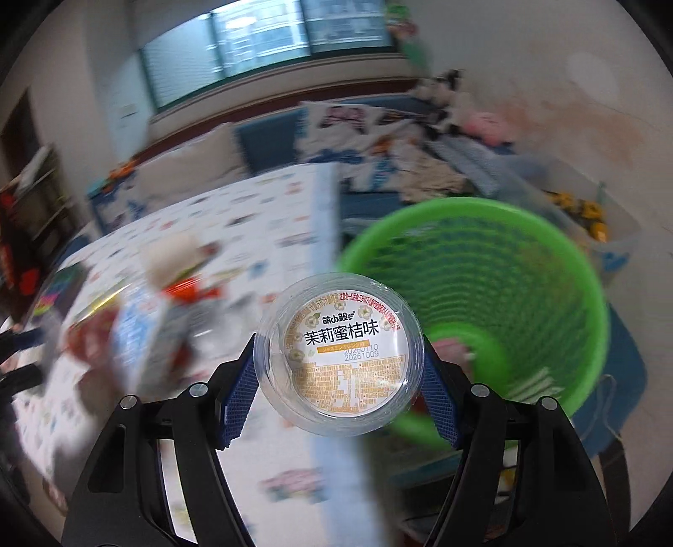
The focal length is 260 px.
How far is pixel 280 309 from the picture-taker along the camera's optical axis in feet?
0.340

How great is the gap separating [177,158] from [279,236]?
1.051 m

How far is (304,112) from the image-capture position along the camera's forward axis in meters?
1.027

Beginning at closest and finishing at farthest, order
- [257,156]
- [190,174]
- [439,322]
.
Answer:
[439,322]
[190,174]
[257,156]

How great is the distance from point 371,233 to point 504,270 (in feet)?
0.620

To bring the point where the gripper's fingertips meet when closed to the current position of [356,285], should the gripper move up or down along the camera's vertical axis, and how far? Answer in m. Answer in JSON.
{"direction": "up", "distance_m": 0.031}

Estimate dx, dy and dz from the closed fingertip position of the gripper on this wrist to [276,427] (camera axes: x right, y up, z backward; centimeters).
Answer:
(-5.0, -8.6, -4.3)

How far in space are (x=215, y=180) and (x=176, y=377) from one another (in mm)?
1083

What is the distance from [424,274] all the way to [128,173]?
1676mm

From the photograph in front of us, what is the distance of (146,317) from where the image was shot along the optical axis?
7.45 inches

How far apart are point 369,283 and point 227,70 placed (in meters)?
2.223

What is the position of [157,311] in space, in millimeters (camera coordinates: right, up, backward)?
(-163, -36, -190)

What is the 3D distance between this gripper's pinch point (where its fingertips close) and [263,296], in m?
0.170

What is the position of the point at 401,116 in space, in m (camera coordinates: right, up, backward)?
(0.292, 0.718, -1.023)

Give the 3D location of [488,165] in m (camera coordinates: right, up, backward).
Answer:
(0.527, 0.373, -0.748)

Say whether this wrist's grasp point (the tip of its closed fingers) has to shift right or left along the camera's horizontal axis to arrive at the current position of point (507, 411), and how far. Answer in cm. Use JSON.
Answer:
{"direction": "right", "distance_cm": 5.1}

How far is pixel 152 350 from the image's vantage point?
0.180 metres

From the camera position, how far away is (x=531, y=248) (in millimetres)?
242

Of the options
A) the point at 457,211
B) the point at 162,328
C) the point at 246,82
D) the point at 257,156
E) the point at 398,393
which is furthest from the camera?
the point at 246,82

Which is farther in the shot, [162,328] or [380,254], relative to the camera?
[380,254]

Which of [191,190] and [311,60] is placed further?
[311,60]

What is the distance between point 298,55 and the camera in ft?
4.706

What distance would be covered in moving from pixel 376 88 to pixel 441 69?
16.19 inches

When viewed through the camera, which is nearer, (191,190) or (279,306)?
(279,306)

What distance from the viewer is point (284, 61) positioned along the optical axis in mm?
1437

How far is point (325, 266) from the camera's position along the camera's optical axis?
0.294 m

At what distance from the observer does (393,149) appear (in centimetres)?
99.7
